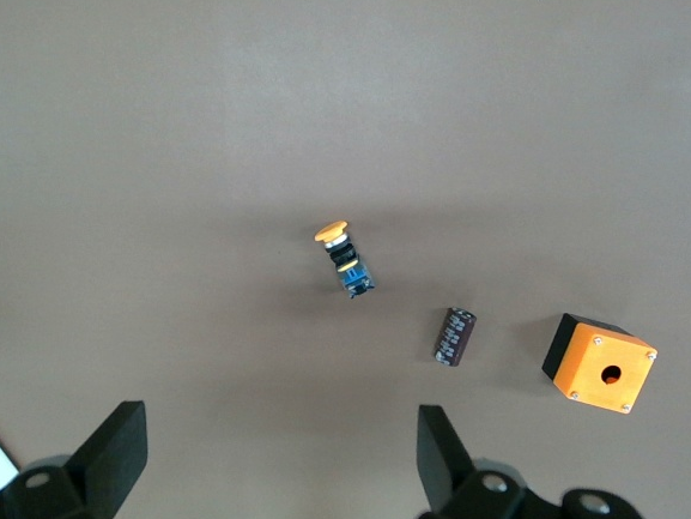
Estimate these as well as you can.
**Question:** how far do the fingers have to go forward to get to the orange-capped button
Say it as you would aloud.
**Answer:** Thirty-four centimetres

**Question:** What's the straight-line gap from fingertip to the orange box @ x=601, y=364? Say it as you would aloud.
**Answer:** Forty-four centimetres

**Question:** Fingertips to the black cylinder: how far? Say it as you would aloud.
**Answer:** Thirty-nine centimetres

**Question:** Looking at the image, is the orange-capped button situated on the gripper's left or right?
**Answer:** Right

